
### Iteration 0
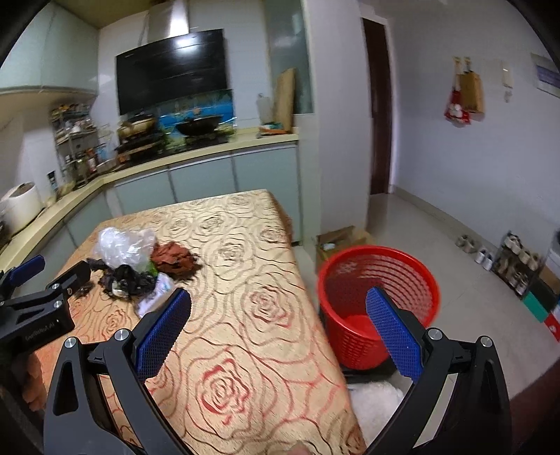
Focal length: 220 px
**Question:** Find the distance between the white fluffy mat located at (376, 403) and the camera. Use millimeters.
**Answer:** 231 mm.

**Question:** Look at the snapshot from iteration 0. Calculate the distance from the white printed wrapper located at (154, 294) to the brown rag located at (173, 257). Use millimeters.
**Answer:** 83 mm.

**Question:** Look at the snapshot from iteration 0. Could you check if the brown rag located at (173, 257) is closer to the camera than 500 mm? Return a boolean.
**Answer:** True


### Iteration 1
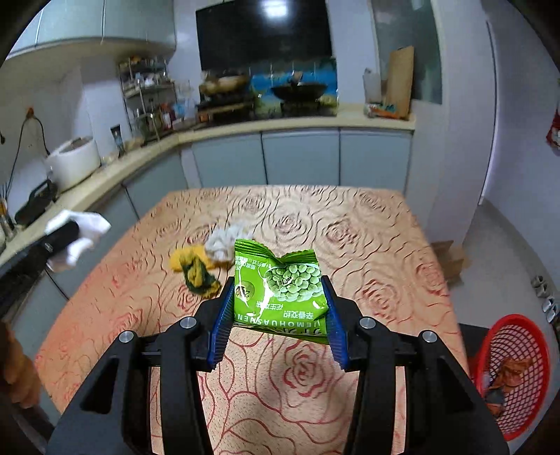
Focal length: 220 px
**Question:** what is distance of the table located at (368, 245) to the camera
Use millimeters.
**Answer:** 329 mm.

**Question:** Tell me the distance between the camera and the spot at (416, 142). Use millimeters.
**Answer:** 815 mm.

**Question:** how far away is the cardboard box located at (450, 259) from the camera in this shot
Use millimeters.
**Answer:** 801 mm.

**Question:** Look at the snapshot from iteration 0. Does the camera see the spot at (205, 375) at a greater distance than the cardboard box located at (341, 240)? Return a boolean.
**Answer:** False

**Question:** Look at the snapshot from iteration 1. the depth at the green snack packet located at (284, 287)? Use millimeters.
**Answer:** 102 mm.


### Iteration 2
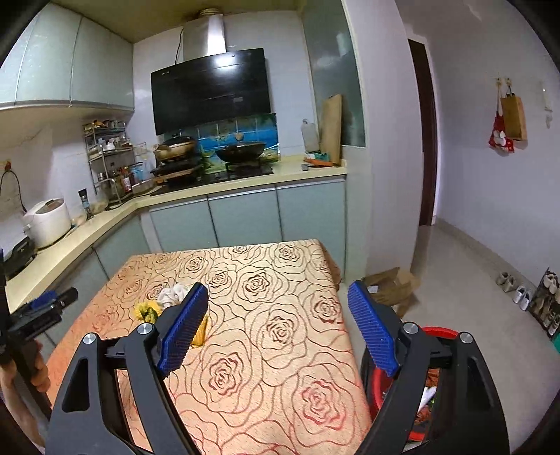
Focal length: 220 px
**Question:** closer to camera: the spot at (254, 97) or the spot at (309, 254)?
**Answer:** The spot at (309, 254).


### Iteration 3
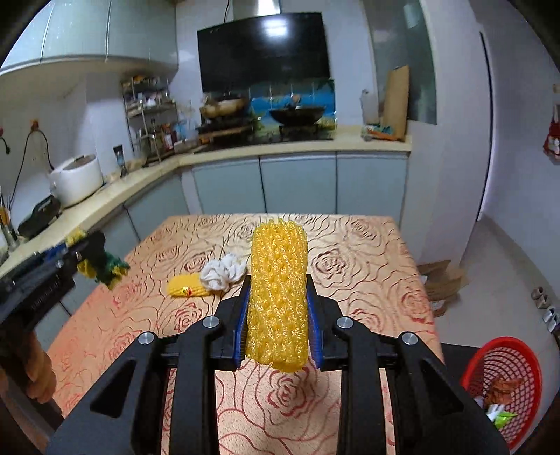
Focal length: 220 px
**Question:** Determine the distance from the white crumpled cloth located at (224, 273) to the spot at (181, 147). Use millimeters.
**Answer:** 1185 mm.

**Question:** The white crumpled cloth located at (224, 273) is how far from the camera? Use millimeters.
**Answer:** 328 mm.

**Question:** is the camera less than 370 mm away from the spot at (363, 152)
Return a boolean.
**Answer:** False

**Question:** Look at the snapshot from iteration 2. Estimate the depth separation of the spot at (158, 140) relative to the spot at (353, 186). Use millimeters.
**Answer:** 338 mm.

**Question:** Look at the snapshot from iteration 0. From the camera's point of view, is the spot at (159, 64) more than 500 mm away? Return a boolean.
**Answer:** True

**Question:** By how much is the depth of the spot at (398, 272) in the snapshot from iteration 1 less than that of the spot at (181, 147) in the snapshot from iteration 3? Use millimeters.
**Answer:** 933 mm.

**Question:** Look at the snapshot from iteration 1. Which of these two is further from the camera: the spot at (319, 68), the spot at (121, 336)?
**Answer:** The spot at (319, 68).

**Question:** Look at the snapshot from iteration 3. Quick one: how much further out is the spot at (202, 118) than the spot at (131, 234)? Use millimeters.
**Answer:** 655 mm.

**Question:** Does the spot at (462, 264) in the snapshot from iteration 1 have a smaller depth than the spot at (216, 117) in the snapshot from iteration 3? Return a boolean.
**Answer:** True

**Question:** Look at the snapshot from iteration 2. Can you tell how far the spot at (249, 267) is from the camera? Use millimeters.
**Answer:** 527 mm.

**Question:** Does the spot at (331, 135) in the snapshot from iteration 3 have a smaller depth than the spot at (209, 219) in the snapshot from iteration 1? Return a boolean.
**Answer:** False

